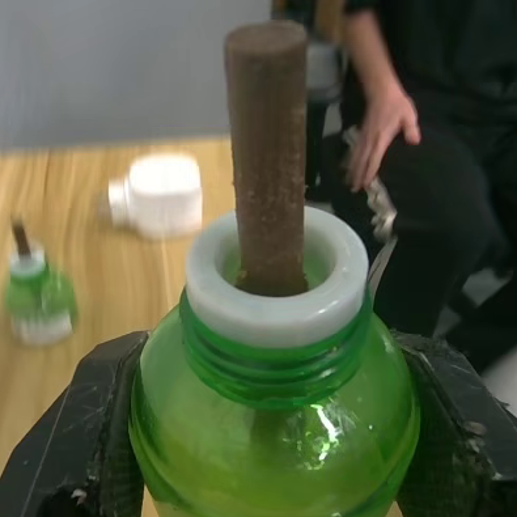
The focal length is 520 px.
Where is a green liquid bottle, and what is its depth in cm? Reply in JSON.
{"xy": [274, 418], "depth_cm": 6.3}
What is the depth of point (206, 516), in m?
0.069
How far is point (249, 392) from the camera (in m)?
0.062
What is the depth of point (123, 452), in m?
0.069
